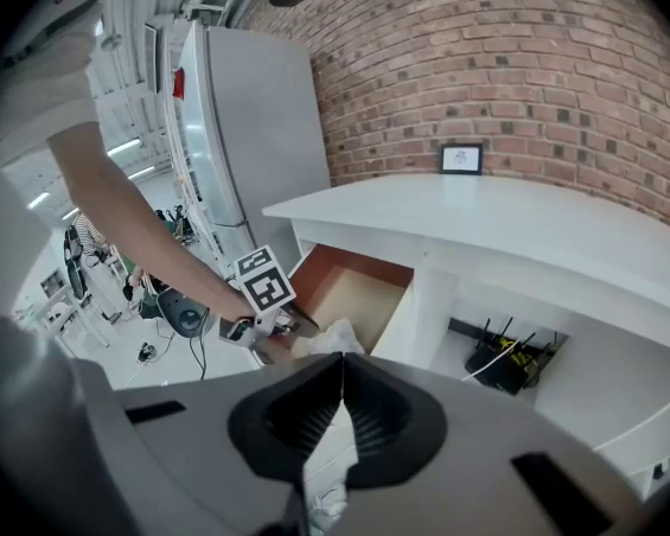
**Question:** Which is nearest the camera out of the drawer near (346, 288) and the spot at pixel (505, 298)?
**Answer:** The drawer near (346, 288) sits closer.

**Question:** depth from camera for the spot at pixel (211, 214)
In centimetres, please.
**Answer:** Its depth is about 84.4 centimetres.

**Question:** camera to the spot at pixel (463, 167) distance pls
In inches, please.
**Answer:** I'd estimate 19.2 inches.

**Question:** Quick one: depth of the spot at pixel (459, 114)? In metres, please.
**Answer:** Close to 0.418 metres.

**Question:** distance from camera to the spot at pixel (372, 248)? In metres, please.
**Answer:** 0.279 metres from the camera.

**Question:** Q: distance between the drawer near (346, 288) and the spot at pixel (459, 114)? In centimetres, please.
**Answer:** Estimated: 71.1 centimetres.

